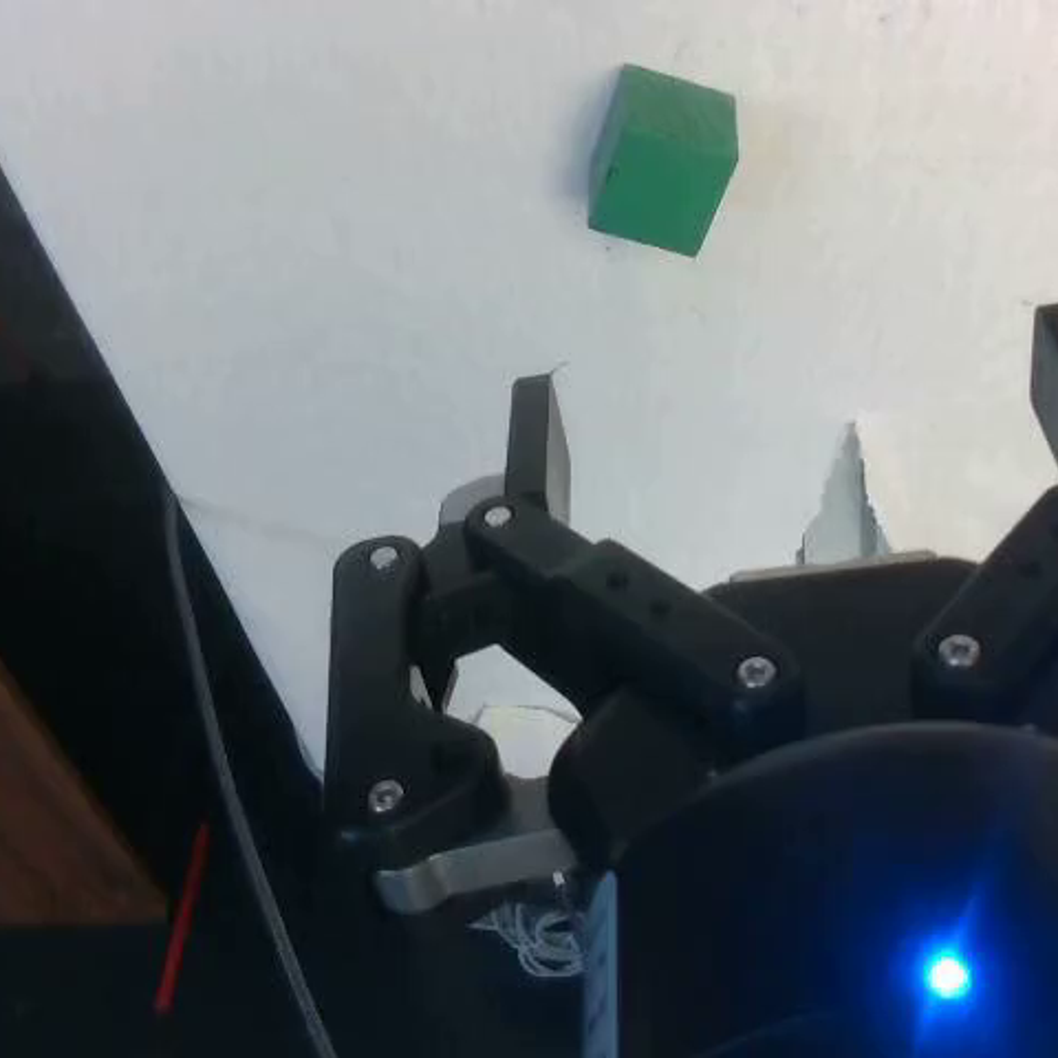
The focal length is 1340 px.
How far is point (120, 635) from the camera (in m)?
1.120
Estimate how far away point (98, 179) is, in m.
0.602
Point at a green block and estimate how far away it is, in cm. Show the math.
Pixel: (664, 157)
Edges: (639, 240), (688, 82)
Size in the image = sqrt((688 - 639)**2 + (240 - 82)**2) = 165 px
True size ~ 6.6 cm
Depth = focal length * true size / size in the image = 1340 * 6.6 / 165 = 53.6 cm
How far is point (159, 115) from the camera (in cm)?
57.7
